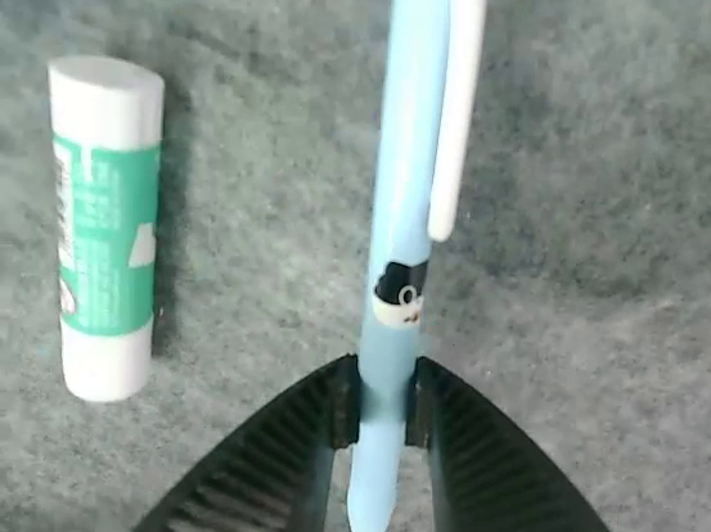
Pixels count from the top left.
between the white clip and the white-and-green glue stick which is further from camera
A. the white-and-green glue stick
B. the white clip
Answer: A
how big is the white-and-green glue stick lengthwise
A. 19.1 centimetres
B. 8.8 centimetres
Answer: B
